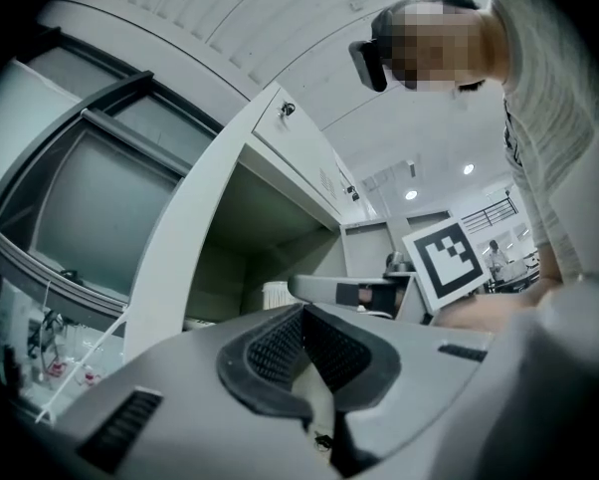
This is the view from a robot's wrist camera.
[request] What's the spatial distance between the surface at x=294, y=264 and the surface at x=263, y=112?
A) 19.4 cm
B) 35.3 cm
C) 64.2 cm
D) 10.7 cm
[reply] B
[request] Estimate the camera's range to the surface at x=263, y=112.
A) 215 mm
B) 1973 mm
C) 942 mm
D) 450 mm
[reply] A
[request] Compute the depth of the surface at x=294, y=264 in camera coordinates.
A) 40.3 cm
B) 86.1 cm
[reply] A
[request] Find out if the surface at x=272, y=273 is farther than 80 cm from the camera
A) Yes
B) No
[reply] B
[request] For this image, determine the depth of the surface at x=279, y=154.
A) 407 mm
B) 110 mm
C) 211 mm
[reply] C
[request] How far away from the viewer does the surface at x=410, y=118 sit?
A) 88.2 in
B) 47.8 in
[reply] B
